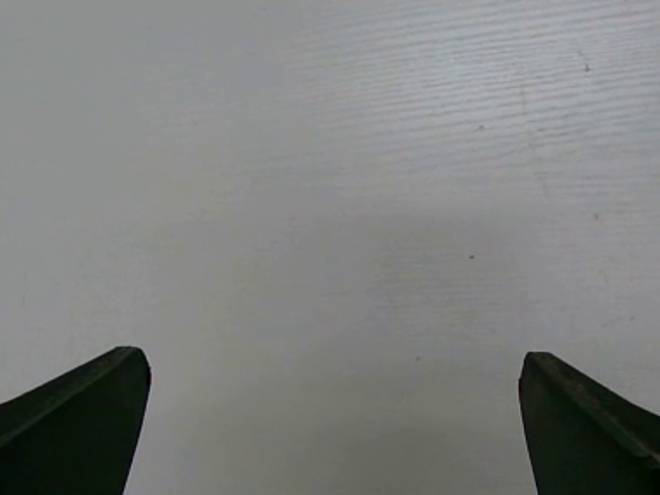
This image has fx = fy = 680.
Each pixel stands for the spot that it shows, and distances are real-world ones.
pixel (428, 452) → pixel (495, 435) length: 0.037 m
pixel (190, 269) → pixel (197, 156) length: 0.063 m
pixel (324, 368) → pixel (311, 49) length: 0.170 m
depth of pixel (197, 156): 0.378 m
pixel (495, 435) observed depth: 0.352 m
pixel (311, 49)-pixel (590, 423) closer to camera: Pixel (590, 423)
